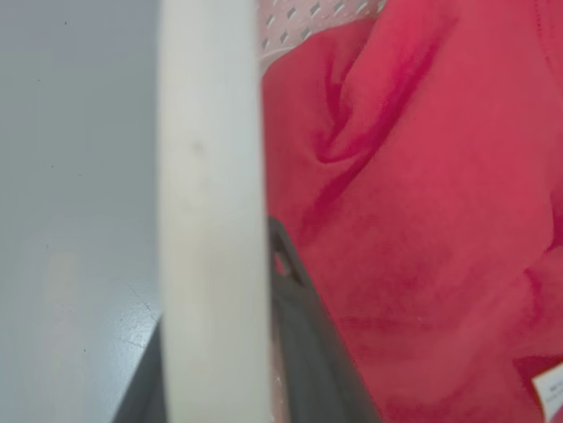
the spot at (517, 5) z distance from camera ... 5.7 inches.
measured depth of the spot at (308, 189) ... 5.8 inches.
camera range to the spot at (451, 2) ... 5.4 inches.
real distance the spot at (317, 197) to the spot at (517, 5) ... 4.0 inches.
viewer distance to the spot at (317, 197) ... 5.8 inches.
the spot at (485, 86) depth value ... 5.3 inches.
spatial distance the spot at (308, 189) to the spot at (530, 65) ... 3.5 inches.
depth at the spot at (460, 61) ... 5.3 inches.
